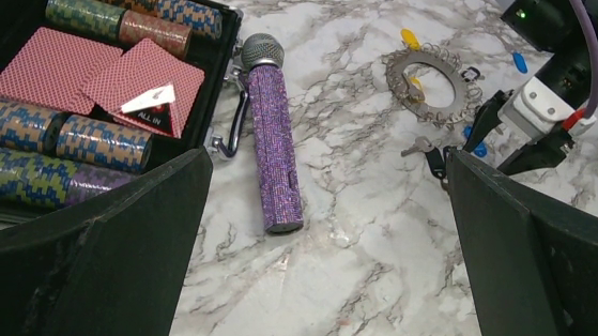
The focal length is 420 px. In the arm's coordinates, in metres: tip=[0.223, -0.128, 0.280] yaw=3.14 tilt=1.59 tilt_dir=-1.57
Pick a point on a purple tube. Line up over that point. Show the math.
Purple tube: pixel (281, 203)
Going straight down, the gripper lands at: (225, 332)
Error right in the image ≈ 0.029 m
Error up in the image ≈ 0.104 m
Image right, in the arm's axes = (cos(yaw), sin(yaw)) = (cos(3.14), sin(3.14)) = (-1.000, 0.002)
Image up, in the arm's axes = (-sin(yaw), cos(yaw)) = (-0.002, -1.000)
Move = error right · image right + error up · image up = 0.029 · (-1.000, 0.002) + 0.104 · (-0.002, -1.000) = (-0.029, -0.104) m
Target = tip + move = (0.223, -0.128) + (-0.029, -0.104) = (0.194, -0.232) m
Distance to move = √((-0.029)² + (-0.104)²) = 0.108 m
Lined up already (within 0.02 m)? 0.108 ≥ 0.02, so no
